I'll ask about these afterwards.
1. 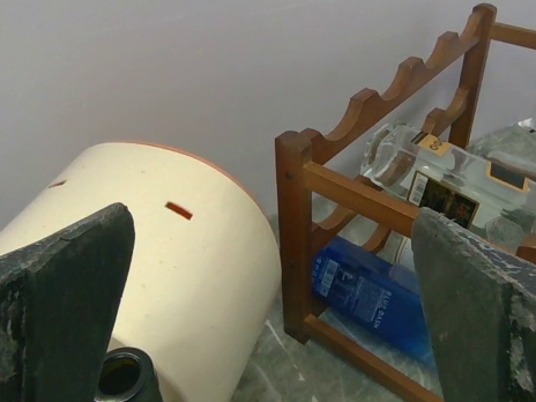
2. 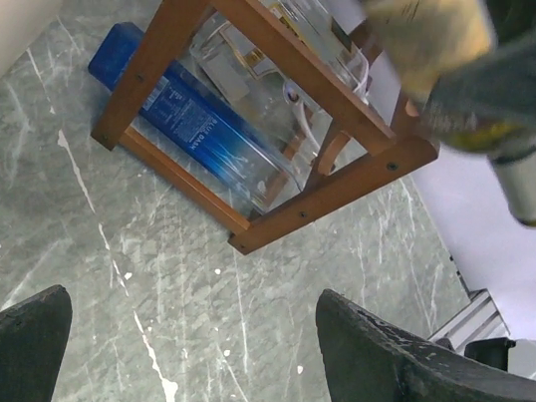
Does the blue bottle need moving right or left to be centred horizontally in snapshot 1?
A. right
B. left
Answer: B
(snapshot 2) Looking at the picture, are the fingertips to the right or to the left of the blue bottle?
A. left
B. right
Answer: B
